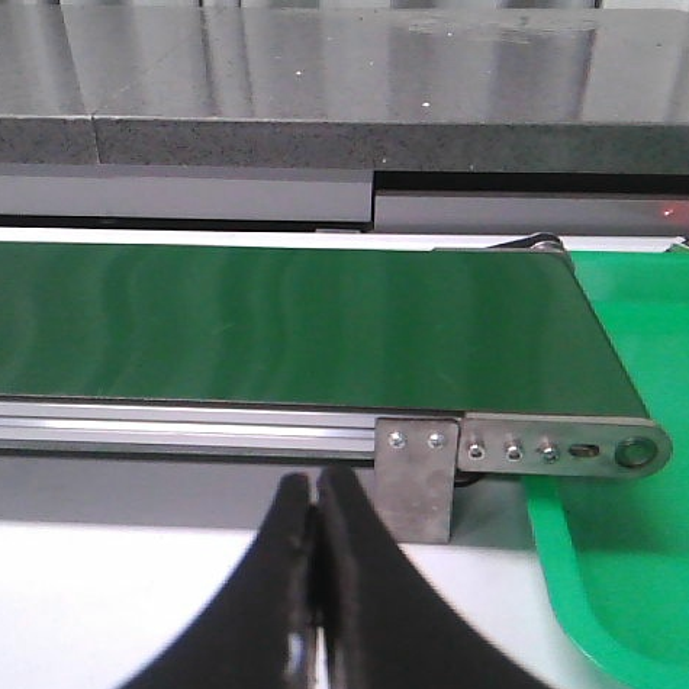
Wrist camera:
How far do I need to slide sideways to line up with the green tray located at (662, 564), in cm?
14.4 to the right
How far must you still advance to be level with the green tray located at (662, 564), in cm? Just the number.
15.4
